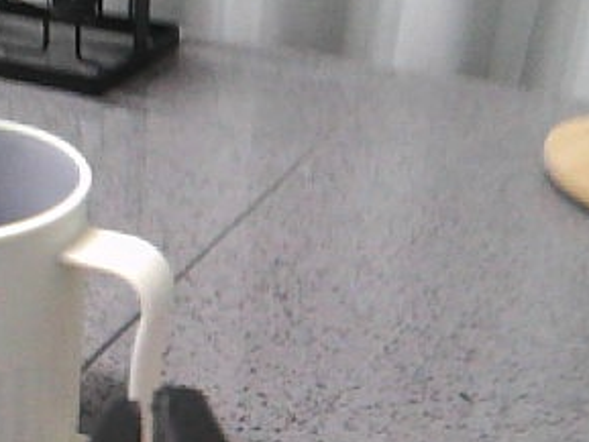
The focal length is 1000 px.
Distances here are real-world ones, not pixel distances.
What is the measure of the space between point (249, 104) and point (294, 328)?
253 mm

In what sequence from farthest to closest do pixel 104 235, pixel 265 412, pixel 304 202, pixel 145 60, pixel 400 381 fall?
pixel 145 60 → pixel 304 202 → pixel 400 381 → pixel 265 412 → pixel 104 235

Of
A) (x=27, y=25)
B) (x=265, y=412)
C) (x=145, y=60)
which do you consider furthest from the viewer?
(x=27, y=25)

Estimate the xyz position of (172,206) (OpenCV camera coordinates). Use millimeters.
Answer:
(-58, -7, 477)

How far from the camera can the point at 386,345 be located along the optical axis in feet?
1.275

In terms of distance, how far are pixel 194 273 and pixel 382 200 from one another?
0.125m

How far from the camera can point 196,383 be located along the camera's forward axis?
35.2cm

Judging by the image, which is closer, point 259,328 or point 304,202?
point 259,328

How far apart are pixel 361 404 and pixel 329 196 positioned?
169mm

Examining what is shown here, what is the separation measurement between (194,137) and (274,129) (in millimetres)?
49

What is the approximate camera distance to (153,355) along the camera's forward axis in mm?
264

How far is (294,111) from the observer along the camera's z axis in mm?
611

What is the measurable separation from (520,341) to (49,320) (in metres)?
0.209

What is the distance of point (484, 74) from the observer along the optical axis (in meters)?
0.706

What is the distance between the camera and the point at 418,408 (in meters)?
0.355

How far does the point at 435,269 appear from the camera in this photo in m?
0.447

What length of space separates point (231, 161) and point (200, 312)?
15.4 centimetres

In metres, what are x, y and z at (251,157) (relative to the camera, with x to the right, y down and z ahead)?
(-0.023, -0.034, 0.540)

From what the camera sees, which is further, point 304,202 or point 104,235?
point 304,202

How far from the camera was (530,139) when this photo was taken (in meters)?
0.602

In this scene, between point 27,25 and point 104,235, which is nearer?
point 104,235

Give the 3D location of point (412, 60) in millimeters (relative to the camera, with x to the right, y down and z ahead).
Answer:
(79, -110, 701)

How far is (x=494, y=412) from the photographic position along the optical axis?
358mm
